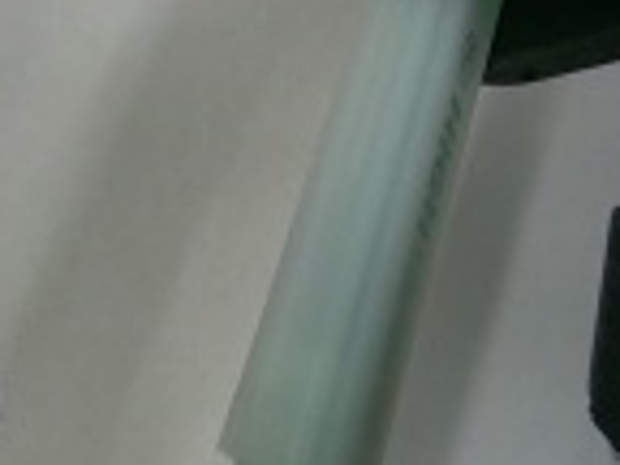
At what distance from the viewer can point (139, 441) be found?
0.607ft

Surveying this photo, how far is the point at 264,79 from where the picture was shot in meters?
0.210

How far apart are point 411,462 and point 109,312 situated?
68mm

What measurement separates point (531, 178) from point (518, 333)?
35 mm

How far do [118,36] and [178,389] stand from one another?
8.2 cm

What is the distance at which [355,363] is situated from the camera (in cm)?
10.7

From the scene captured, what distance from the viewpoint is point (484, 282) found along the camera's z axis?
7.90 inches

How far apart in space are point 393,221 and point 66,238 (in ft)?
0.345

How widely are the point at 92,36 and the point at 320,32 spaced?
52 millimetres

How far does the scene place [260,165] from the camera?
204mm

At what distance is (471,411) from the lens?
0.193 m

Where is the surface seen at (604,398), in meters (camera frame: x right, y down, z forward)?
(0.033, 0.019, 0.110)

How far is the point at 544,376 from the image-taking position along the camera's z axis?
196 mm

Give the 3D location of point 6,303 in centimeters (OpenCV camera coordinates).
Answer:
(-6.4, 1.5, 19.0)

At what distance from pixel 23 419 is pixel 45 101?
0.070 metres

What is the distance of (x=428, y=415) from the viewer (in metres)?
0.192

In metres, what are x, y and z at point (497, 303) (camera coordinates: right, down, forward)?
(0.038, 0.015, 0.200)

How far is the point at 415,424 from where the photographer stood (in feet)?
0.626
